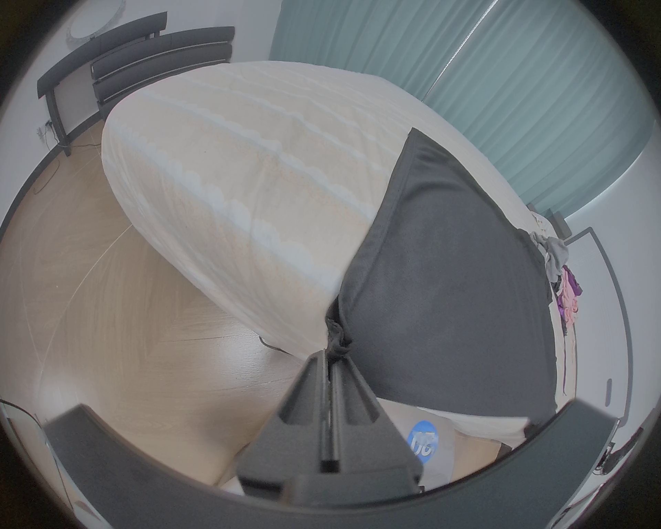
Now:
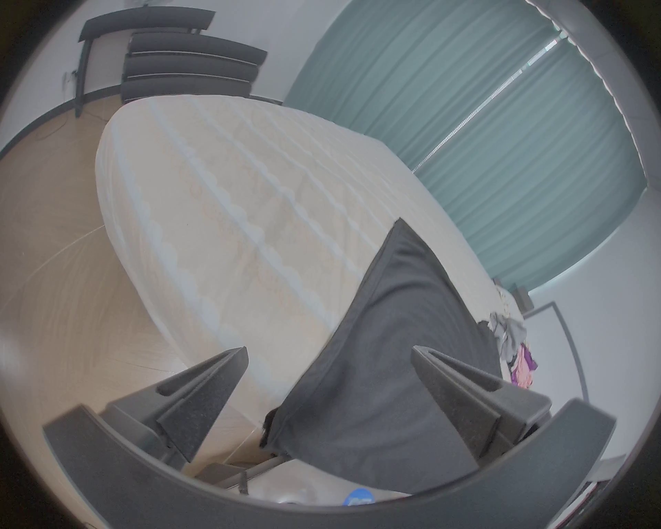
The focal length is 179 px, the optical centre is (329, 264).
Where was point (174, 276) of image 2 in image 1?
[200, 193]
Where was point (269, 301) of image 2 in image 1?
[298, 195]
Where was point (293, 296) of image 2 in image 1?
[322, 189]
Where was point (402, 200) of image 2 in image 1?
[415, 121]
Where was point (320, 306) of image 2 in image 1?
[352, 198]
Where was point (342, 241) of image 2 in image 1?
[361, 147]
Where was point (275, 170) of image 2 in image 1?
[277, 103]
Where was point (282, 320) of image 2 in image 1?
[315, 210]
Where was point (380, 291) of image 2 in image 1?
[411, 188]
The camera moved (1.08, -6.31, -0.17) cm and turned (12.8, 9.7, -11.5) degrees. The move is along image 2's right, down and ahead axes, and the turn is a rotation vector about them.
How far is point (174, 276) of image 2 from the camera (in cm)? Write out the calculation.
In image 1: (200, 193)
Lens distortion: too large to triangulate
Depth: about 11.5 cm
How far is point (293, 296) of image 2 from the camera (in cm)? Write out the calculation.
In image 1: (322, 189)
Lens distortion: small
Corrected for the turn = (322, 189) rotated by (-12.8, -9.7, 11.5) degrees = (303, 229)
Disparity in y = 229 - 296 = -67 px
Pixels from centre = 229 - 264 = -35 px
Depth = (focal length * move down - pixels from centre * move ahead) / disparity = (179 * (-6.31) - (-35) * (-0.17)) / (-67) = (-1129.49 - 5.95) / (-67) = -1135.44 / (-67) = 16.9 cm
